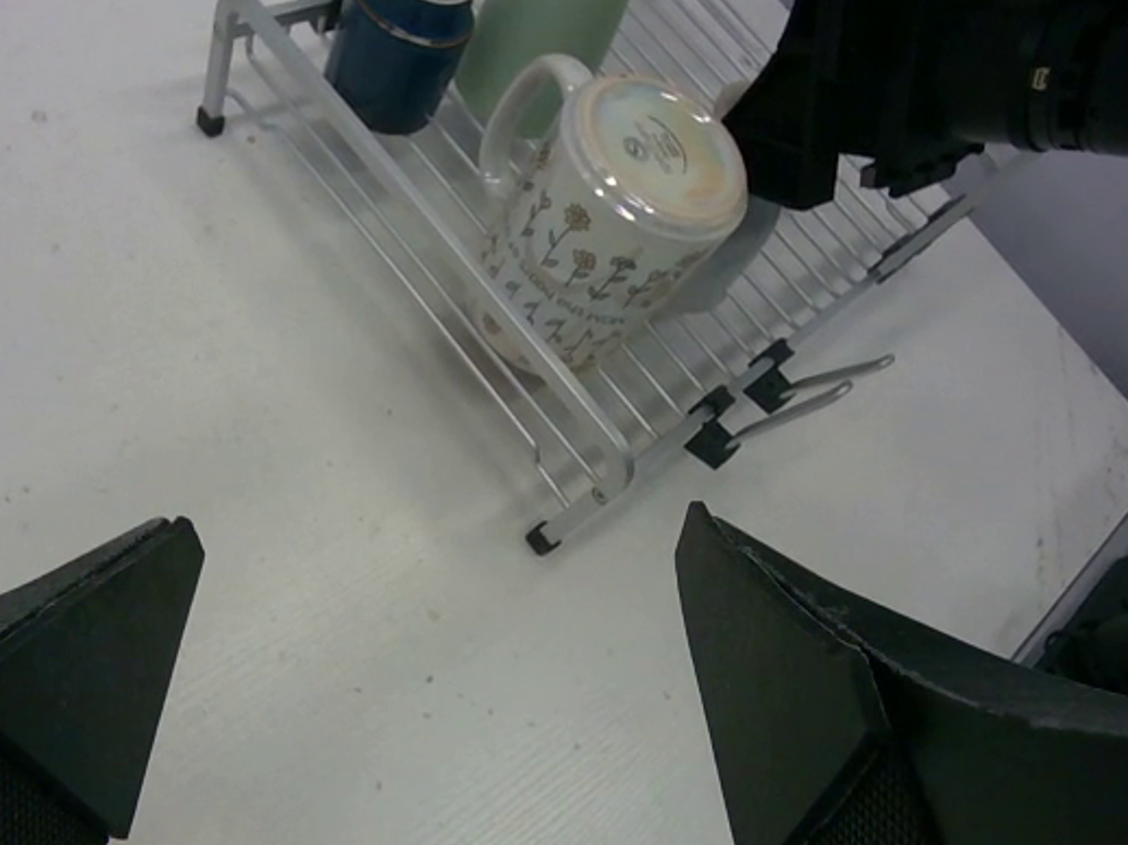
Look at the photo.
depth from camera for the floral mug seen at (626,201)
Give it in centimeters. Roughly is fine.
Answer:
33 cm
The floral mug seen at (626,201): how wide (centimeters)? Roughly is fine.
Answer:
11 cm
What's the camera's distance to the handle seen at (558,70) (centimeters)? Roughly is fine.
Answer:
38 cm
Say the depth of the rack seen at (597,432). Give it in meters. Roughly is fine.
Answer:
0.36 m
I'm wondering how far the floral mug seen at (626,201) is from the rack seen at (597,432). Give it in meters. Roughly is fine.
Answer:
0.10 m
